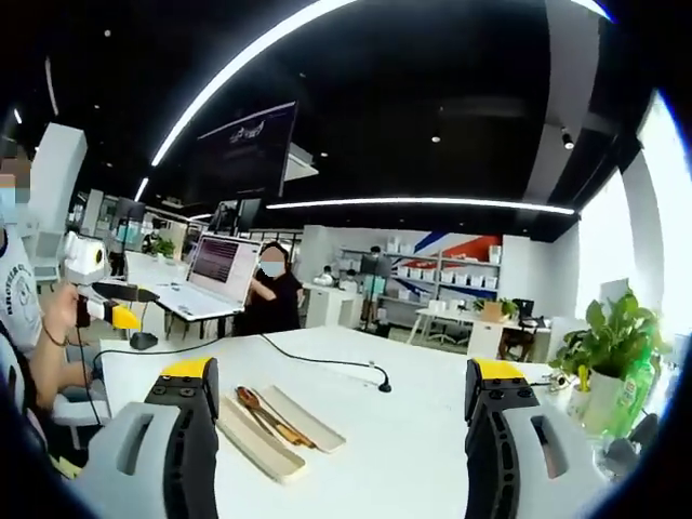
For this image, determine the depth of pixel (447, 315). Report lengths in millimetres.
about 2694 millimetres
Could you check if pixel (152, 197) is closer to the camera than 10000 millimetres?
yes
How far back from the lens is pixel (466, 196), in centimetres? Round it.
about 338 centimetres
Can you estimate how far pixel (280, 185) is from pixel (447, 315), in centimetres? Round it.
about 275 centimetres
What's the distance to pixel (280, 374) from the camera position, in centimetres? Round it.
about 53 centimetres
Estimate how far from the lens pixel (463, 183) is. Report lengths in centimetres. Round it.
about 323 centimetres
